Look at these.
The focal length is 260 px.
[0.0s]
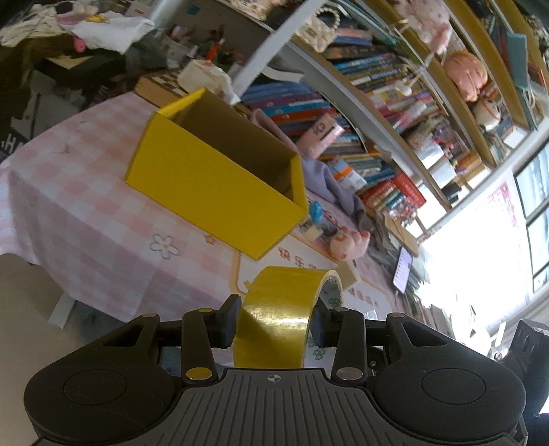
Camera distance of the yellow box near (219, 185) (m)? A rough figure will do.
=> ~0.31 metres
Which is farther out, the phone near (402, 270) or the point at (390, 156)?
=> the point at (390, 156)
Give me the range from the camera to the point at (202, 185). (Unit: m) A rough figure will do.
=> ~0.31 metres
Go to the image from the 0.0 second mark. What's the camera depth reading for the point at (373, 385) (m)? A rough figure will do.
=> ~0.05 metres
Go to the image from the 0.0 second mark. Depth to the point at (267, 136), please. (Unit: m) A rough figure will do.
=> ~0.47 metres
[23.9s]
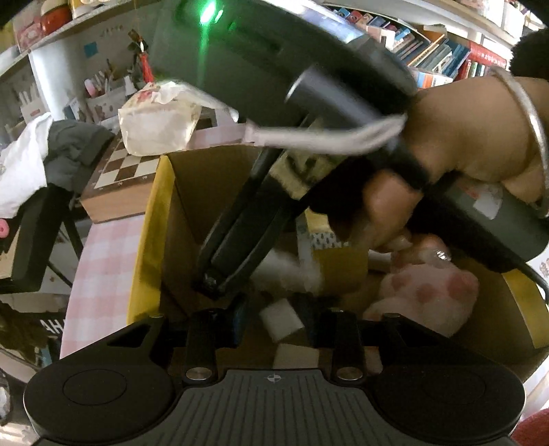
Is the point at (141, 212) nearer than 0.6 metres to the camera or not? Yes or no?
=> yes
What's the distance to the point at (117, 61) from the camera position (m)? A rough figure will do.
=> ~0.46 metres
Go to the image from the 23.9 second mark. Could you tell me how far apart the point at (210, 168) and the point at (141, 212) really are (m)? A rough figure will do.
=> ~0.16 metres
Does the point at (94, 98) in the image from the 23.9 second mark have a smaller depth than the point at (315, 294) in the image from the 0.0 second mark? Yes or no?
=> no
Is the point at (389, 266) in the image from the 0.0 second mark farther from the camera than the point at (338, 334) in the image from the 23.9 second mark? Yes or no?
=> yes
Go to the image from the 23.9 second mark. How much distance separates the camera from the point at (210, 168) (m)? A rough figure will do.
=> ~0.19 metres
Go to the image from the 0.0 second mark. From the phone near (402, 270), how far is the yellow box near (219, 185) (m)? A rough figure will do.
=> ~0.68 metres
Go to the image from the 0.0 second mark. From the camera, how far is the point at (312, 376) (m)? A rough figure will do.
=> ~0.06 metres
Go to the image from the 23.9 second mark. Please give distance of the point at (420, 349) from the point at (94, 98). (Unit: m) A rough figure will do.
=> ~0.71 metres
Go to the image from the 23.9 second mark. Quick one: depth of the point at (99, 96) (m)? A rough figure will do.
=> ~0.44 metres
